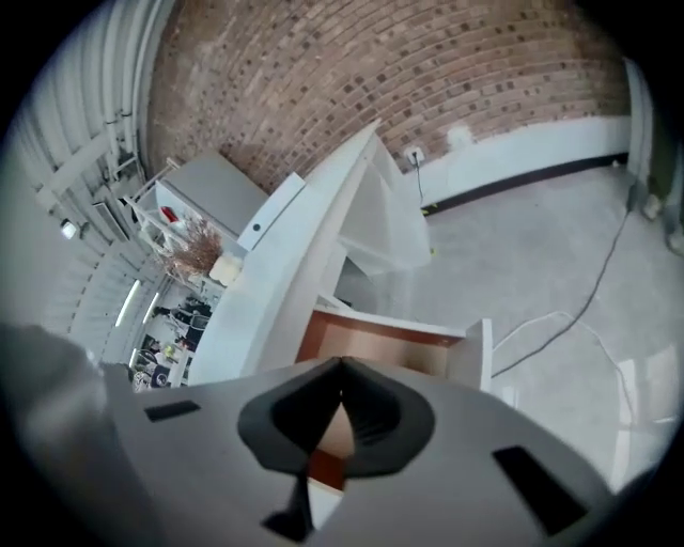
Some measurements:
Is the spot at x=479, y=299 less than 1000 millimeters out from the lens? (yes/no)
Yes.

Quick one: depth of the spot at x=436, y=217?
1050 millimeters.

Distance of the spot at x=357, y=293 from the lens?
1173 millimeters.

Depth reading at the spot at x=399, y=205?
657 millimeters.

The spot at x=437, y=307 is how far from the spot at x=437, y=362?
543 millimeters.

